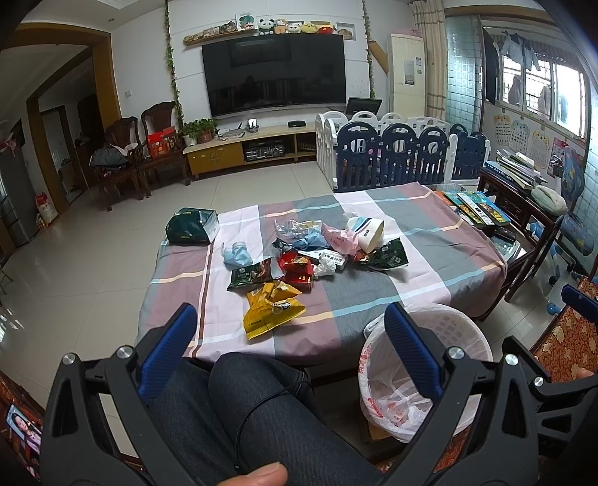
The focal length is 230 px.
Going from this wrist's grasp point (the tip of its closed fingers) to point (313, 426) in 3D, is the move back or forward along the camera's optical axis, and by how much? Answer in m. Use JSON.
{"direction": "forward", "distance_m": 0.096}

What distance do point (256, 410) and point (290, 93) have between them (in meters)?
2.90

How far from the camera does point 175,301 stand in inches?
19.15

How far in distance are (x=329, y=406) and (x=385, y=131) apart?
5.986 feet

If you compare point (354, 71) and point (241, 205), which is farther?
point (354, 71)

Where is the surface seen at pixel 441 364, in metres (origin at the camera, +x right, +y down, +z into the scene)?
(0.059, 0.048, 0.065)

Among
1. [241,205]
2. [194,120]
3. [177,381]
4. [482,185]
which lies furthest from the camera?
[194,120]

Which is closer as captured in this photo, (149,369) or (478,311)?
(149,369)

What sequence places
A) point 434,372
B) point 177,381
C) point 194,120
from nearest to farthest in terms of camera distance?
point 434,372, point 177,381, point 194,120

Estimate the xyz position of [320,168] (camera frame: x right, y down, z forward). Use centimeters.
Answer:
(32.8, -75.5, 230.9)

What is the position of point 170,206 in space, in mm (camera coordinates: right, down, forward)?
(-1170, -335, 2034)

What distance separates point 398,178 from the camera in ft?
5.98

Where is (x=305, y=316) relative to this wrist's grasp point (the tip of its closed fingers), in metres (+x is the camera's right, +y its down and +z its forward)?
(0.031, 0.116, 0.309)

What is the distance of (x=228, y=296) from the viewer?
0.49 metres

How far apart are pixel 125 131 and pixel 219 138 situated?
4.545 feet

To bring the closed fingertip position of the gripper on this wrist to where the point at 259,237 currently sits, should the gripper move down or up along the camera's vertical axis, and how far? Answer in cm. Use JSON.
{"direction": "up", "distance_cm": 4.3}

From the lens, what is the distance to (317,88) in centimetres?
234.6

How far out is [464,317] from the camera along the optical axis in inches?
13.92

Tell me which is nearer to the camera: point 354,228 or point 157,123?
point 354,228

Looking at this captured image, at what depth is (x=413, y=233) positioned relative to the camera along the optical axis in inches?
24.11

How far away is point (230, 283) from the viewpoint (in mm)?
526

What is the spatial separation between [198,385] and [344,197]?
2.419 ft

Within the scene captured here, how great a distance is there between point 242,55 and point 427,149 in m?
2.23

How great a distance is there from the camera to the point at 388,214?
706 millimetres

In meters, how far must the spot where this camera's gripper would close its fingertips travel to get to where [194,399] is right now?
0.26

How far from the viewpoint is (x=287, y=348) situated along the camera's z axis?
0.38 meters

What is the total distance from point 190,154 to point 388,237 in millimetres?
2302
